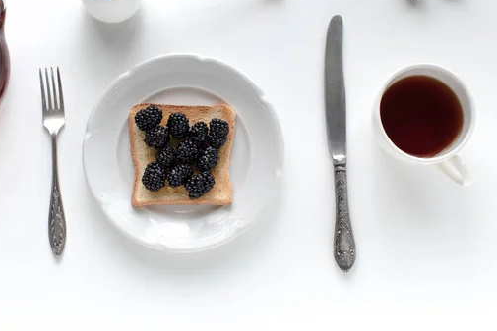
Can you estimate how far the white round plate at [244, 153] is from the slice of toast at [151, 156]?
=> 3.6 in
Compute the norm of the vector from the silver knife at [339, 140] to the white cup at [452, 149].
=> 4.2 in
I'm wondering how far the silver fork at [53, 129] is from the spot at pixel [371, 48].
=> 12.7 in
How far does the camera sit from the slice of toast?
=> 34.3 in
